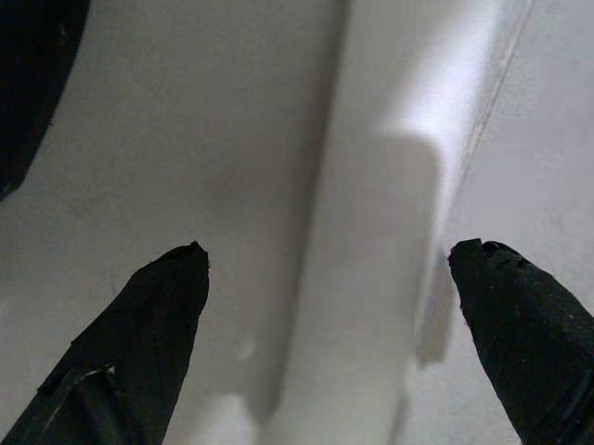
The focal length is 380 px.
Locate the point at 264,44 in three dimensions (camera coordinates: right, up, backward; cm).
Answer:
(-1.0, 5.1, -10.9)

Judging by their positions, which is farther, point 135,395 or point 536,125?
point 536,125

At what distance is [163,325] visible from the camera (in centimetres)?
7.1

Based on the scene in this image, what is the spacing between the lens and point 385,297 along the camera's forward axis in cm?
11.3

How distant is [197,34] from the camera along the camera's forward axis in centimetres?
10.8

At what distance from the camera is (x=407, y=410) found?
129 millimetres

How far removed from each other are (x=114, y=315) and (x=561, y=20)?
0.429ft

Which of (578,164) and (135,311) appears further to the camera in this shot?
(578,164)

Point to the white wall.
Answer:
[370, 232]

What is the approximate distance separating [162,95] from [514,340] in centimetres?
10.9

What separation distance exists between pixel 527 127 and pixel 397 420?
0.340ft

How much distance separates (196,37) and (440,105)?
0.235ft

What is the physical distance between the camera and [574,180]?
112mm

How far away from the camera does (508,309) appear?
0.08 metres

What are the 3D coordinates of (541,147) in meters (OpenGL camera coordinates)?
(0.071, 0.022, -0.111)

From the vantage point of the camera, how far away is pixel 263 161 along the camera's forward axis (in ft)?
0.38

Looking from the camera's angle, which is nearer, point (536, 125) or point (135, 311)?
point (135, 311)

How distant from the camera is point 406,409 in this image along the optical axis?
0.424 feet
